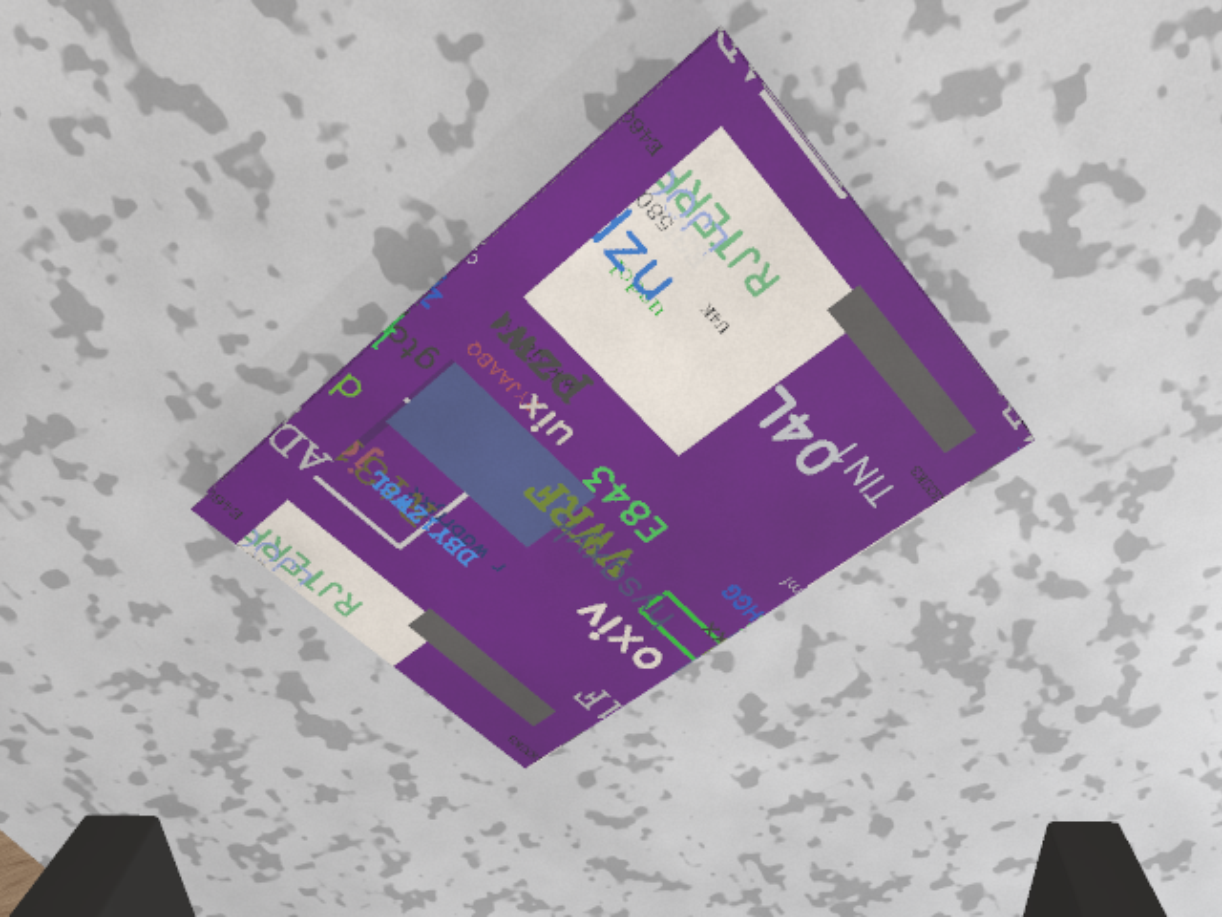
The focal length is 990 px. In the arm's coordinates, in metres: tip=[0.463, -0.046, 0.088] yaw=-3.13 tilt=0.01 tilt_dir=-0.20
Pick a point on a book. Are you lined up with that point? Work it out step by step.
Book: pixel (623, 423)
Spot straight below the gripper: (666, 398)
Error right in the image ≈ -0.010 m
Error up in the image ≈ -0.007 m
Image right, in the arm's axes = (cos(yaw), sin(yaw)) = (cos(-3.13), sin(-3.13)) = (-1.000, -0.012)
Image up, in the arm's axes = (-sin(yaw), cos(yaw)) = (0.012, -1.000)
Move = error right · image right + error up · image up = -0.010 · (-1.000, -0.012) + (-0.007) · (0.012, -1.000) = (0.010, 0.007) m
Goal = tip + move = (0.463, -0.046) + (0.010, 0.007) = (0.473, -0.039) m
Distance to move = √(0.010² + 0.007²) = 0.012 m
Lined up (within 0.02 m)? 0.012 < 0.02, so yes
